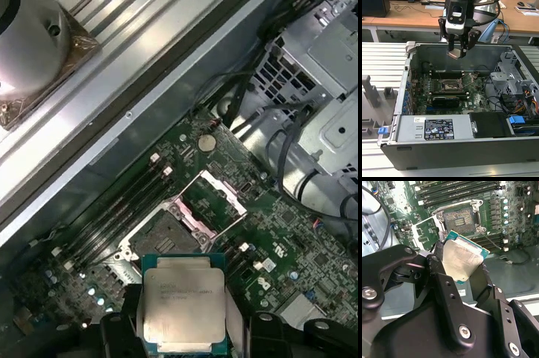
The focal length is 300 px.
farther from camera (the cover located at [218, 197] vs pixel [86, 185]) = The cover located at [218, 197].
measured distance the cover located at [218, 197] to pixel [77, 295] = 19.0 centimeters.
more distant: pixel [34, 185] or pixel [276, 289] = Pixel [276, 289].
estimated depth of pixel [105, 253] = 32.6 centimeters.
